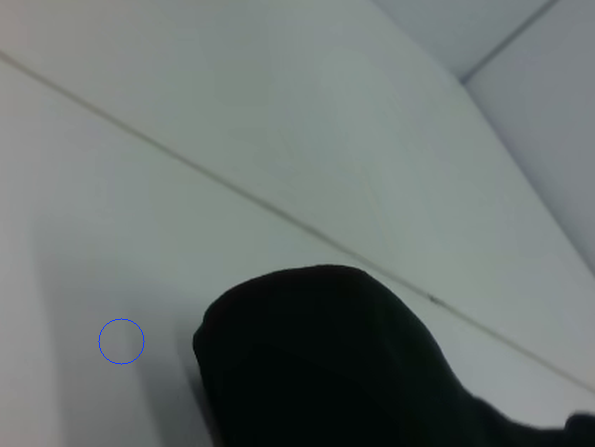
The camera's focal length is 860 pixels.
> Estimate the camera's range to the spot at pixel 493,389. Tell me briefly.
Estimated at 480 mm.
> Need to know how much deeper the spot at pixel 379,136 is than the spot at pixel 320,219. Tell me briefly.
About 217 mm.
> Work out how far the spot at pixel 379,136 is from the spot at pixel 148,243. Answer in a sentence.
It's about 392 mm.
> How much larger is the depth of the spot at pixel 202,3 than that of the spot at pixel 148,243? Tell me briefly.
Estimated 234 mm.
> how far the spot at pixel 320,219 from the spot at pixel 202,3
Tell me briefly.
172 mm or so.
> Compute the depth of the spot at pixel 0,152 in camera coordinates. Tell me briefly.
About 266 mm.
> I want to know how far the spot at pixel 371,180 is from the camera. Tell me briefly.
Looks like 567 mm.
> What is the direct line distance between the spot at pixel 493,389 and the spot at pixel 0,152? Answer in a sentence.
That's roughly 313 mm.
